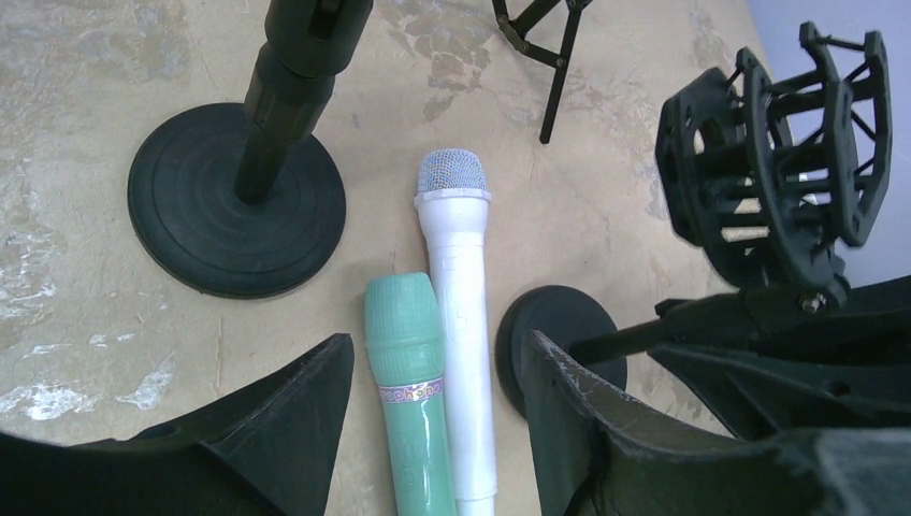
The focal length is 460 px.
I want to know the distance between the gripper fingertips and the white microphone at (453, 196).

14.6cm

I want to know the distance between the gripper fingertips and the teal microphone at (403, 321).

10.7cm

